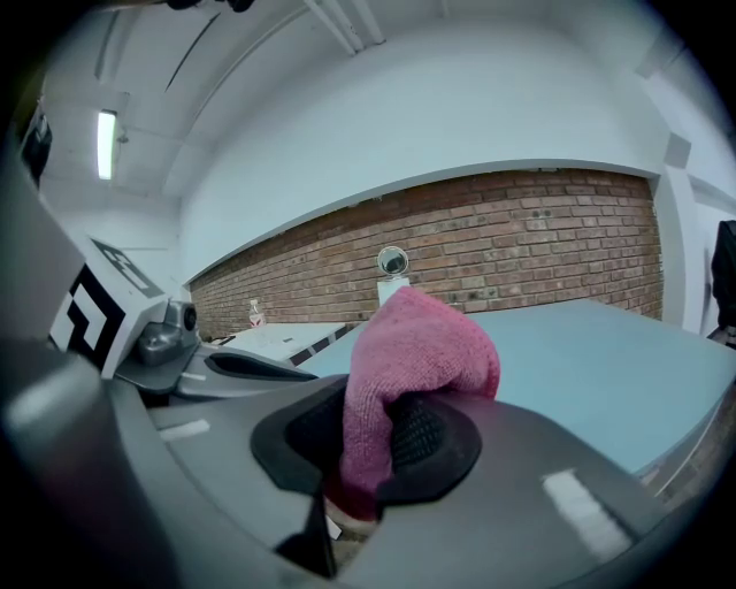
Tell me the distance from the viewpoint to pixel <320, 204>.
89.1 cm
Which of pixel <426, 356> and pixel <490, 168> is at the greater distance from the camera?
Pixel <490, 168>
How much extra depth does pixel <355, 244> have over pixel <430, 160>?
31.9 cm
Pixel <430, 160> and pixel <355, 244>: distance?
57.7 cm
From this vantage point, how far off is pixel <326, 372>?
44.3 cm
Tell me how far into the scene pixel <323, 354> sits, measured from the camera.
56.5 cm
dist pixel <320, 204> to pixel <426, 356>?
101.2 cm
